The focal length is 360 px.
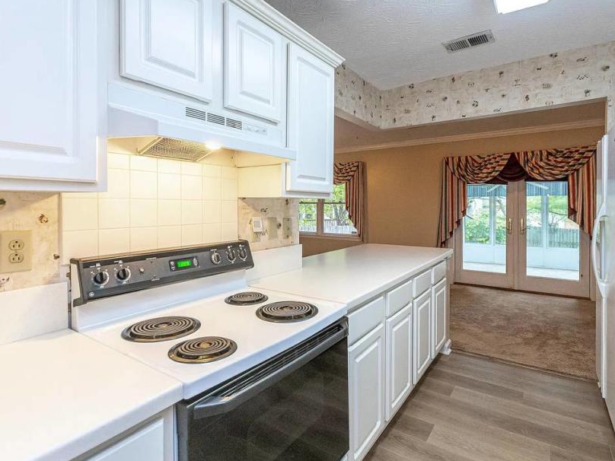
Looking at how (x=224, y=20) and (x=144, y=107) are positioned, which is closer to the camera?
(x=144, y=107)

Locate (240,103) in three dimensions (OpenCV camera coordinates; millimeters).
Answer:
(-269, -516, 1451)

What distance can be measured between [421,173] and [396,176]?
0.44 m

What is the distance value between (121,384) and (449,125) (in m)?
4.62

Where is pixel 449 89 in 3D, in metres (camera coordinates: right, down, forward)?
(1.31, -1.30, 3.23)

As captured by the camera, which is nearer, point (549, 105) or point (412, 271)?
point (412, 271)

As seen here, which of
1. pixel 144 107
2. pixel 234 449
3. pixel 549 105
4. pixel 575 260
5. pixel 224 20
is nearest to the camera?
pixel 234 449

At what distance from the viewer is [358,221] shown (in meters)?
6.57

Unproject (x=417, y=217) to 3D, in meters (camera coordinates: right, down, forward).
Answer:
(1.85, -0.22, 5.91)

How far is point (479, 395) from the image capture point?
94.7 inches

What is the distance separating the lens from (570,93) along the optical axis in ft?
8.91

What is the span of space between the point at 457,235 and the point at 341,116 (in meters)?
3.43

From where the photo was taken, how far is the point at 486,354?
303 cm

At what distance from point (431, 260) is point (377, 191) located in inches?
155

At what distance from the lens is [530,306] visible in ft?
14.6

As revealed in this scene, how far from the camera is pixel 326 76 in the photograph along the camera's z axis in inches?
79.7

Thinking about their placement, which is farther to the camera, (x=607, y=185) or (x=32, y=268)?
(x=607, y=185)

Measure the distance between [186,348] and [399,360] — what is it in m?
1.40

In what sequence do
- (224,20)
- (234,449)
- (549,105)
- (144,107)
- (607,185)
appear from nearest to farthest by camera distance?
(234,449) < (144,107) < (224,20) < (607,185) < (549,105)

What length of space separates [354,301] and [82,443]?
1.06m

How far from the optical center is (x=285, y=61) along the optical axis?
169 centimetres

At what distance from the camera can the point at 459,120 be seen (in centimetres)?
329

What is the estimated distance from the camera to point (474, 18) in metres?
2.25
